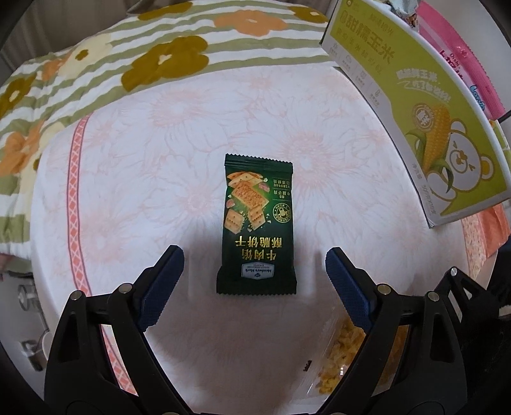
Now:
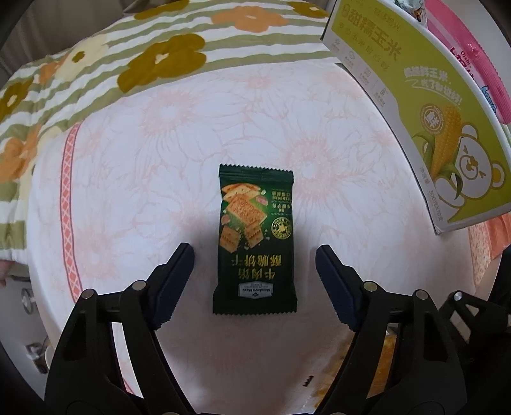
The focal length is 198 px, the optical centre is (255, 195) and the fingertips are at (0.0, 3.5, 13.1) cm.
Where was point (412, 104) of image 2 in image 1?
[404, 104]
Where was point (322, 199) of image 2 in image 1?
[319, 188]
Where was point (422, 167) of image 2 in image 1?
[415, 163]
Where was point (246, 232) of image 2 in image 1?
[250, 215]
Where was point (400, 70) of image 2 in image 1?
[393, 72]
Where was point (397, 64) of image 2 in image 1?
[391, 67]
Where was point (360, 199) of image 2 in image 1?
[355, 190]
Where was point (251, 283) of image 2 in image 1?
[254, 263]
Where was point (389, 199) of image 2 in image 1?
[383, 192]
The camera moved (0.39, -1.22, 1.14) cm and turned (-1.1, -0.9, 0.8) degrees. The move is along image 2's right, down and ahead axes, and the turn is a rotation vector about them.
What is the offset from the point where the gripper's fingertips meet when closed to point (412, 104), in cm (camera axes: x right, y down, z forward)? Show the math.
In image 1: (404, 104)
Lens distortion: too large to triangulate
Depth by eye ≈ 13.6 cm
Right of the camera ≈ 15.9 cm
Down from the camera ≈ -9.2 cm
Offset = (right, down, depth) - fingertips = (15.9, -9.2, 13.6) - (0.0, 3.5, 13.1) = (15.9, -12.7, 0.5) cm
Between the fingers? no
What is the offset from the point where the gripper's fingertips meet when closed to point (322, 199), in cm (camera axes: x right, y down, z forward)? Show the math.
In image 1: (319, 188)
Lens distortion: small
With the camera's turn undone = (319, 188) rotated by (1.1, 0.9, -0.8) degrees = (322, 183)
Disparity in y = 183 - 199 = -16 px
Pixels from centre = 183 - 195 = -12 px
Depth = (focal length · move down - pixels from centre · move ahead) / disparity = (198 · (-1.22) - (-12) · 1.14) / (-16) = (-241.56 - (-13.68)) / (-16) = -227.88 / (-16) = 14.2 cm
Right of the camera ≈ 5.0 cm
Down from the camera ≈ 0.2 cm
Offset = (right, down, depth) - fingertips = (5.0, 0.2, 14.2) - (0.0, 3.5, 13.1) = (5.0, -3.3, 1.1) cm
Between the fingers? no
